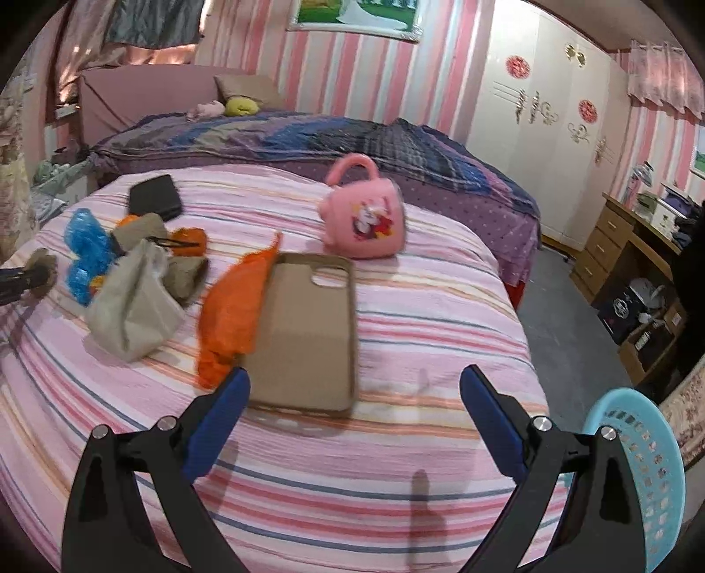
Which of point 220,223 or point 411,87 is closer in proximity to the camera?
point 220,223

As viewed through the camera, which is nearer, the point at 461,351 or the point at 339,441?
the point at 339,441

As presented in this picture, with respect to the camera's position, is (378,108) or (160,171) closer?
(160,171)

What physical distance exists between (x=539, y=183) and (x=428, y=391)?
2.415m

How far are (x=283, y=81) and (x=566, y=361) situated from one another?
126.50 inches

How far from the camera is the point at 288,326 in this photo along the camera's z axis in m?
0.181

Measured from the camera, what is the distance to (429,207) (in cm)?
77.2

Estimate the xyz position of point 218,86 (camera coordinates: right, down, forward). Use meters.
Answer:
(-1.203, -1.815, 1.700)

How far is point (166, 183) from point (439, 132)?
8.297 feet

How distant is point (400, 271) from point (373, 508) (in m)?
0.201

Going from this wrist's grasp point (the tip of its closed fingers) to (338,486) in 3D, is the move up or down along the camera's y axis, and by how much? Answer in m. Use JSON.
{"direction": "down", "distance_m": 0.059}

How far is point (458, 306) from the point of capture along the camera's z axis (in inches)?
8.70

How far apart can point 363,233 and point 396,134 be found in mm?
1243

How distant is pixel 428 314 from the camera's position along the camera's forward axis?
20.8 centimetres

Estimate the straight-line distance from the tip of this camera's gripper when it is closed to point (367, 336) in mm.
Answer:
57

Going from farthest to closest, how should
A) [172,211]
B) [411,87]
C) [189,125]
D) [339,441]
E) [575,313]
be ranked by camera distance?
1. [411,87]
2. [575,313]
3. [189,125]
4. [172,211]
5. [339,441]

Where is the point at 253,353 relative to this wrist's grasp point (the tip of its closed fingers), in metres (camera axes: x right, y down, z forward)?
(-0.063, 0.003, 0.028)

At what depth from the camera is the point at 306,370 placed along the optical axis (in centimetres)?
15.6

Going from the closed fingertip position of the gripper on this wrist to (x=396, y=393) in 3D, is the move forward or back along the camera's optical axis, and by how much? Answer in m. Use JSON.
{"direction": "forward", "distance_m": 0.025}

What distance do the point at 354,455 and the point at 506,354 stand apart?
0.140 meters

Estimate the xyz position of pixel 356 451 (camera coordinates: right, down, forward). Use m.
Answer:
(0.002, 0.084, 0.124)

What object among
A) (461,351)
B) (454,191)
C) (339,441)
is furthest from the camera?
(454,191)

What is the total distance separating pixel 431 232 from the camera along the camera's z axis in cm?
32.6

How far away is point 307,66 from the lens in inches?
79.19

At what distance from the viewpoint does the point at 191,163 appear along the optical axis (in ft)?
2.594

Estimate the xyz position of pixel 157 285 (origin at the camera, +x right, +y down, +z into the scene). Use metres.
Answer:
(-0.123, -0.002, 0.138)

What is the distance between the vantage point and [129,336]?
124 millimetres
